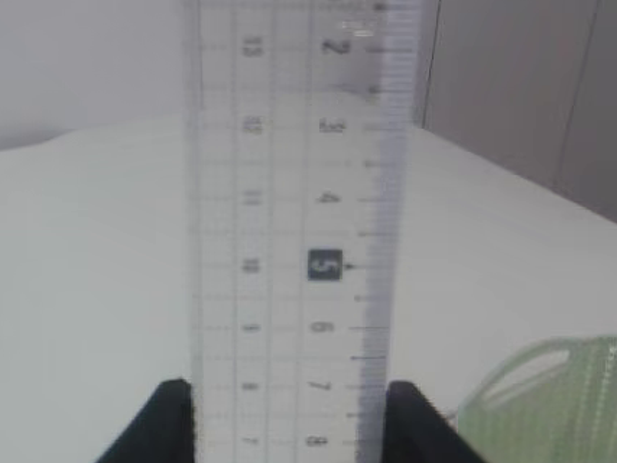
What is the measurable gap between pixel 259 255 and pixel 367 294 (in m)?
0.017

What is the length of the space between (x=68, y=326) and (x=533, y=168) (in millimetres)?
1043

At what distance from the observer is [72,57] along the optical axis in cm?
83.4

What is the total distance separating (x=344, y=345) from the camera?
10.7 centimetres

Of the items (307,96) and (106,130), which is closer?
(307,96)

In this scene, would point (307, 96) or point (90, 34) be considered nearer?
point (307, 96)

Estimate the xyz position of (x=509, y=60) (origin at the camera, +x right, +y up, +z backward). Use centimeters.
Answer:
(32.7, 28.0, -119.0)

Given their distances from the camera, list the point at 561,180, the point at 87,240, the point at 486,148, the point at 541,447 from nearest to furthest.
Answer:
1. the point at 541,447
2. the point at 87,240
3. the point at 486,148
4. the point at 561,180

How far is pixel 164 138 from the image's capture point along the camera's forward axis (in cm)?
86.4

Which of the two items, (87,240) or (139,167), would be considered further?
(139,167)

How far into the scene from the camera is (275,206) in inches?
3.86

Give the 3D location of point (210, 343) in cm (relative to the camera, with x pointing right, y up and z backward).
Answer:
(-1.5, -1.7, -10.7)

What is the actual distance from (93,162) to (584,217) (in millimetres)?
524

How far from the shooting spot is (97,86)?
866 mm

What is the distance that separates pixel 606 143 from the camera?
1.285 meters

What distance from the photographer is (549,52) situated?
4.038ft

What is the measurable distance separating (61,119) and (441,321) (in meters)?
0.548

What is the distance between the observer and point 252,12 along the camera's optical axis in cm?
8.8

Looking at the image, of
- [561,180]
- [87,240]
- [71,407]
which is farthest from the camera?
[561,180]

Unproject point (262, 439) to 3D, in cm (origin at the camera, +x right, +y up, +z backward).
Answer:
(-0.7, -3.3, -11.3)

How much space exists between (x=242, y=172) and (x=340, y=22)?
23mm

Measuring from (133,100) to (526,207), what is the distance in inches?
19.46

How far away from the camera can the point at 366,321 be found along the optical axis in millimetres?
106
